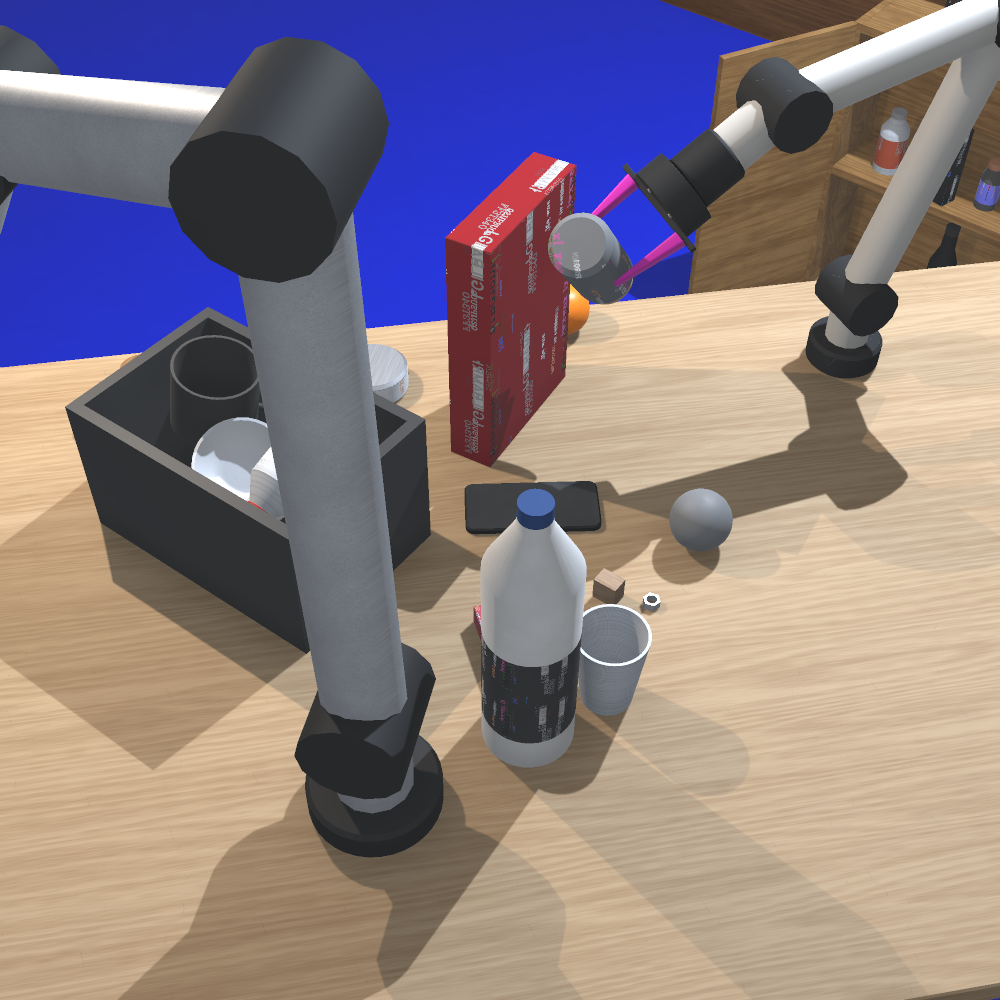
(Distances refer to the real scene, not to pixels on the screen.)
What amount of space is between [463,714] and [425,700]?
162 millimetres

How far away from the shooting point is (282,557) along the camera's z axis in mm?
1246

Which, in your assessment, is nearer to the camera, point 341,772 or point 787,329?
point 341,772

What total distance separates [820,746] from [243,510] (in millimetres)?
585

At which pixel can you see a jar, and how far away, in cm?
[590,257], 130.5 cm

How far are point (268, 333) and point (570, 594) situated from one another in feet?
1.285

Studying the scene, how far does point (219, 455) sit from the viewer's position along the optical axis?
135.8 cm

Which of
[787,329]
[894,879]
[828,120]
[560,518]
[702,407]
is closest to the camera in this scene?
[894,879]

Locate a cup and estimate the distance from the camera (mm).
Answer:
(614, 645), 1295 mm

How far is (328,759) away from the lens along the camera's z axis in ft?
3.598

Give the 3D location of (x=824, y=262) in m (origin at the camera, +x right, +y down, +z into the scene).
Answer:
(0.753, -0.551, 3.114)

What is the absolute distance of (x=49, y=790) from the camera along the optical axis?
123.0 centimetres

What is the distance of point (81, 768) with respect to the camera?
1.246m

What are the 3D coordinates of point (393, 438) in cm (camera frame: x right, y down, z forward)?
(-10.4, -6.0, 131.0)

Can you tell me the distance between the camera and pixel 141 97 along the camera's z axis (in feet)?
2.545

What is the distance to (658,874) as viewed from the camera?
1.175 metres

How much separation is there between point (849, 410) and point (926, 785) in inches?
20.22

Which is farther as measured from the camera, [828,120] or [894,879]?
[828,120]

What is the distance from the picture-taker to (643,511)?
58.20 inches
